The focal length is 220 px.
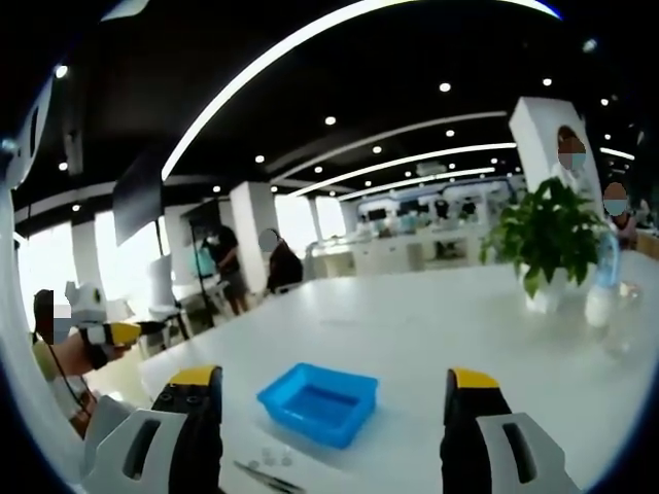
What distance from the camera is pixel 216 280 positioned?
2.21 metres

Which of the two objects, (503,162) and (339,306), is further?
(503,162)

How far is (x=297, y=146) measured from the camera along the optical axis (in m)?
3.21

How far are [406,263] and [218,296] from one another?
2.27 m

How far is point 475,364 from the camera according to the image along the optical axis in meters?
0.32

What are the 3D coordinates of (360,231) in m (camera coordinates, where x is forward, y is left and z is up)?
(4.779, -0.641, 0.713)

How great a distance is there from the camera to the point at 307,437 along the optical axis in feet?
0.81

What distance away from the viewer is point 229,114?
1984 millimetres

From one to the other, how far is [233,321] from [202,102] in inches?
84.53

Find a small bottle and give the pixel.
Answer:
(609, 287)

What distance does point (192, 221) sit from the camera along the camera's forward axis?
5.364ft

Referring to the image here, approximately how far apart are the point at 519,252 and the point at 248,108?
2.83 metres

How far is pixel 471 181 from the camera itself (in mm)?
3954

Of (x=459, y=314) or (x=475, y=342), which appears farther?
(x=459, y=314)

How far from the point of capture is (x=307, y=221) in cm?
485.2

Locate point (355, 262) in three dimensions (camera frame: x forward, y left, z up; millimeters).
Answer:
(2874, -313, 2)

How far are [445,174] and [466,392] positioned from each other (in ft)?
17.63

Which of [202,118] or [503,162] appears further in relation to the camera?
[503,162]
